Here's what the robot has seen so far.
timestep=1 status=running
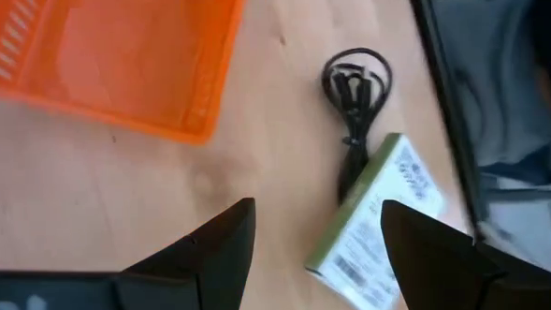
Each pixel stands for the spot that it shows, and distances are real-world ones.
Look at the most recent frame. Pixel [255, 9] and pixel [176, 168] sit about 12.7 cm from each other.
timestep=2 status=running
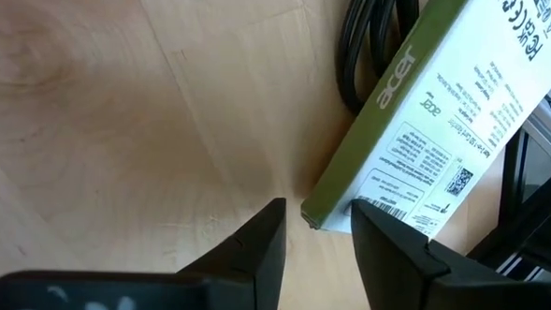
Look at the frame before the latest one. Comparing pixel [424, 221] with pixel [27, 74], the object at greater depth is pixel [27, 74].
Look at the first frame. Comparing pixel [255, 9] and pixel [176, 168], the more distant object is pixel [255, 9].
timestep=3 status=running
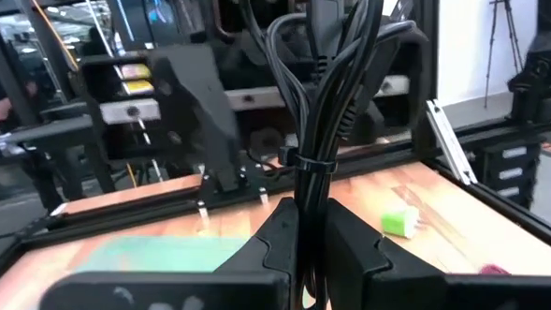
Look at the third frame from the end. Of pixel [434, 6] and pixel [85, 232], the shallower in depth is pixel [85, 232].
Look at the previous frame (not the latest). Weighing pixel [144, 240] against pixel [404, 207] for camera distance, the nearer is pixel [144, 240].
